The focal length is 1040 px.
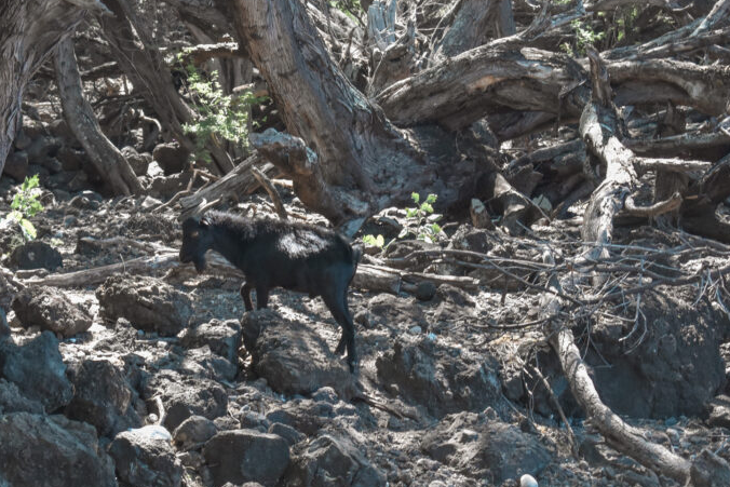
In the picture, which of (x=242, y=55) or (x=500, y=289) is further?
(x=242, y=55)

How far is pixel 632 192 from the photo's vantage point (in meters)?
7.46

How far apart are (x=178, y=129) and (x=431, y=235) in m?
4.45

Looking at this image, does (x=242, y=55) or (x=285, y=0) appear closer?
(x=285, y=0)

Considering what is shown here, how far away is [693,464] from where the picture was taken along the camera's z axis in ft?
16.7

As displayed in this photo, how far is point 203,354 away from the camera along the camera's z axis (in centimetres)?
594

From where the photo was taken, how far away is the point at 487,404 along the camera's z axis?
6104 mm

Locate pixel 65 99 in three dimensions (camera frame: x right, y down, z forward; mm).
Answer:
(-3193, -1531, 10901)

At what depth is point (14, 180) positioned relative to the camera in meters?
11.8

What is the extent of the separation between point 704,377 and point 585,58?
3.89 meters

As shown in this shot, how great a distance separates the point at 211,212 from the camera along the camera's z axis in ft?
22.6

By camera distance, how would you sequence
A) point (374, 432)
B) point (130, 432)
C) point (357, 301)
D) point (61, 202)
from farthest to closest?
point (61, 202) > point (357, 301) > point (374, 432) > point (130, 432)

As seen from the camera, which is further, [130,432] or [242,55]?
[242,55]

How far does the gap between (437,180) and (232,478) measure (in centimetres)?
549

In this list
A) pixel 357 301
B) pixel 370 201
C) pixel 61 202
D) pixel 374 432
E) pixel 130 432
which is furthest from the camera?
pixel 61 202

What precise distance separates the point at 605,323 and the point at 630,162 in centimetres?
155

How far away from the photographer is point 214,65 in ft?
39.1

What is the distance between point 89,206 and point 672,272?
5802mm

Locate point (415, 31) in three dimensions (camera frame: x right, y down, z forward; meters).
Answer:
(0.50, -2.11, 10.36)

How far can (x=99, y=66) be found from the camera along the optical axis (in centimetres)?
1334

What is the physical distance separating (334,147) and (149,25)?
15.4 ft

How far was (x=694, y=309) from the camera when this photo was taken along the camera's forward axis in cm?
665

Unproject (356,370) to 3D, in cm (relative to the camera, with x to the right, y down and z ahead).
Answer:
(-5, 76, 628)
